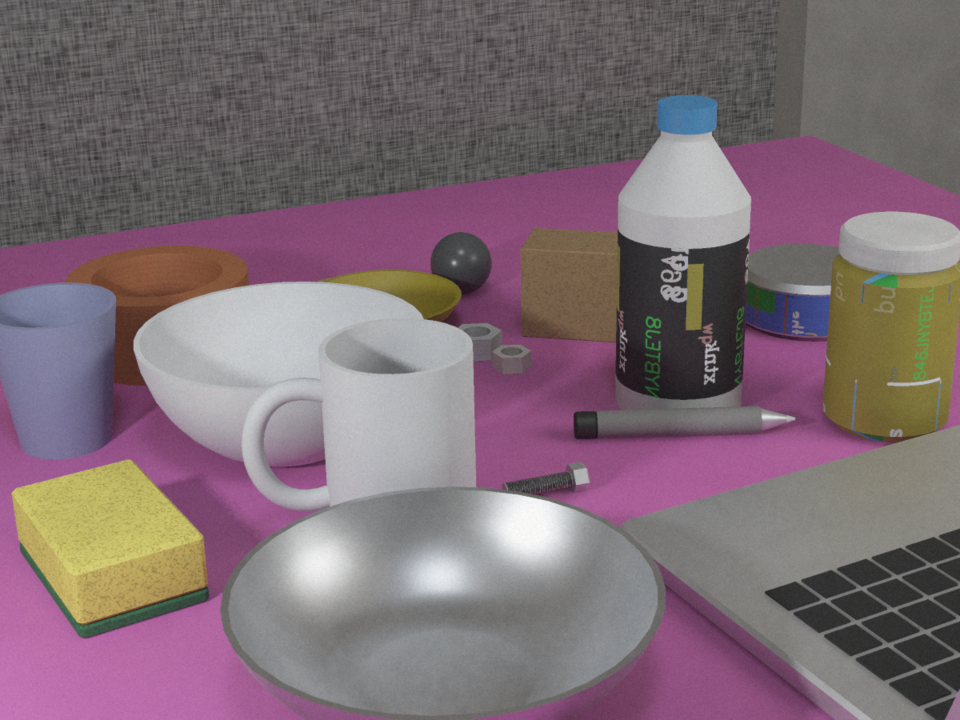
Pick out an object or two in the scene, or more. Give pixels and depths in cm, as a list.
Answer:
- bolt (554, 482): 76.8 cm
- jar (893, 326): 78.7 cm

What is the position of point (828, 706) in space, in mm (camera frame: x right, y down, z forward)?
(131, 130, 599)

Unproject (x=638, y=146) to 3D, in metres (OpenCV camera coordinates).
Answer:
(0.139, -0.188, 1.400)

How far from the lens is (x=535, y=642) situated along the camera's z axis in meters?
0.645

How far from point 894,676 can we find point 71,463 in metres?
0.427

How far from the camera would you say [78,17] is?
117.5cm

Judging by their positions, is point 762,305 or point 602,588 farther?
point 762,305

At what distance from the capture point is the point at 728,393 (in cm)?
84.4

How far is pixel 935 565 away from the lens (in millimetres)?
680

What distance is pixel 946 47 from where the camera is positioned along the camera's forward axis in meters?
2.167

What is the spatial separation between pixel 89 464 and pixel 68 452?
1.4 cm

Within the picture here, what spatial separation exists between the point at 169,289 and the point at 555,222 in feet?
1.032

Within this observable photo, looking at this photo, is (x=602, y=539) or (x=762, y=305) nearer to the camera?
(x=602, y=539)

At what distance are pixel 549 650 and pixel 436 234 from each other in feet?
1.799

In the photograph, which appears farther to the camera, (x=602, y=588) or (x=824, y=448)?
(x=824, y=448)

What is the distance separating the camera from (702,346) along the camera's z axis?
0.824 meters

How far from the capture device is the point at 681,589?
0.678m

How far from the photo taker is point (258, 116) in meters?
1.256
